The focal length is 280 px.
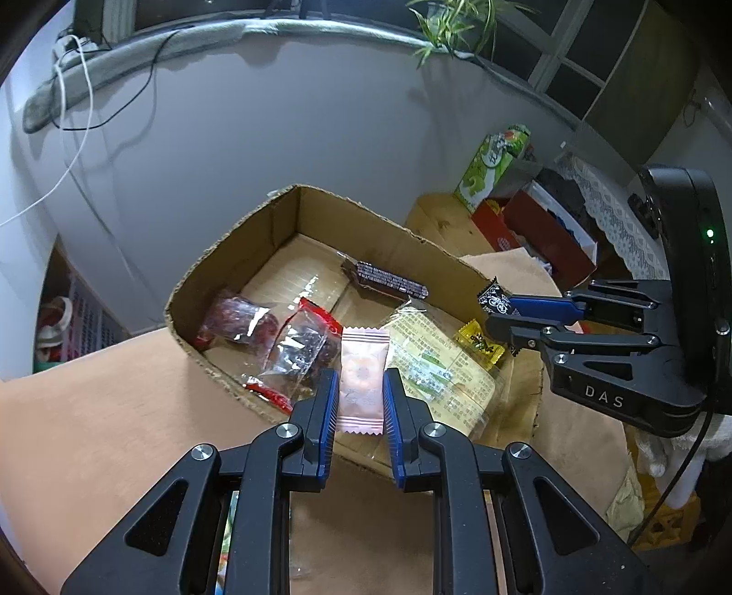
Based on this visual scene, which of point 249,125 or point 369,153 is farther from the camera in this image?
point 369,153

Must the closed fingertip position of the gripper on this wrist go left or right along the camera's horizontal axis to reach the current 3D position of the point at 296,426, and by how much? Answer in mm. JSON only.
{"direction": "left", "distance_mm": 20}

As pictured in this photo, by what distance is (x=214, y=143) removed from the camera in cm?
40.0

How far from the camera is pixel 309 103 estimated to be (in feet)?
1.362

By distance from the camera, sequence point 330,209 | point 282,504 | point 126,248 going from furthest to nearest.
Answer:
point 126,248, point 330,209, point 282,504

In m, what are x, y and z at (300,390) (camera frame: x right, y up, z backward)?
(-0.041, -0.058, -0.179)

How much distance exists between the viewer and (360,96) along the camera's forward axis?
43.6 centimetres

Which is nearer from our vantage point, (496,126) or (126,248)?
(126,248)

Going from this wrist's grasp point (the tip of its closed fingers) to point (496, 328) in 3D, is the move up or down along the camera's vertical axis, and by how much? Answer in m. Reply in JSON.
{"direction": "up", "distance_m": 0.019}

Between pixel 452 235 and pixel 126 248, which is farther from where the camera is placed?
pixel 452 235

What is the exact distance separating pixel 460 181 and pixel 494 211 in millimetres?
166

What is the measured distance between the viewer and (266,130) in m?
0.429

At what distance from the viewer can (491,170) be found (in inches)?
26.25

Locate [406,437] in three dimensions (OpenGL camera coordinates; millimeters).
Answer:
(14, -41, -79)

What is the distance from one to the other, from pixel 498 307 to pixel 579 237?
788 millimetres

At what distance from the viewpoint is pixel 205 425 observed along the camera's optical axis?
6.62 inches

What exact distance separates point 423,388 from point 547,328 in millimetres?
92

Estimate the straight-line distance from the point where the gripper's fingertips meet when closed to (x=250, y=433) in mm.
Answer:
108

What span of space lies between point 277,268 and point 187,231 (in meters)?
0.456

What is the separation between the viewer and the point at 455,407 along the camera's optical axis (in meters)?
0.181

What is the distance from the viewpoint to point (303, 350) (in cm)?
18.3

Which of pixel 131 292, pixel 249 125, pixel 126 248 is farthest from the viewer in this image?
pixel 131 292

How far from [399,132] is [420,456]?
649 mm

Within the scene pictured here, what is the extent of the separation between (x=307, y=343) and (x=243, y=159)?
1.501 feet

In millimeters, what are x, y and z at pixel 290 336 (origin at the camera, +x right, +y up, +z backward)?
(-47, -21, -184)

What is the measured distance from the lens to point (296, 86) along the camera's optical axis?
37.2 cm

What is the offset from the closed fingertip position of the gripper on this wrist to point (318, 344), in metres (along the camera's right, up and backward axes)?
(-0.029, 0.008, -0.057)
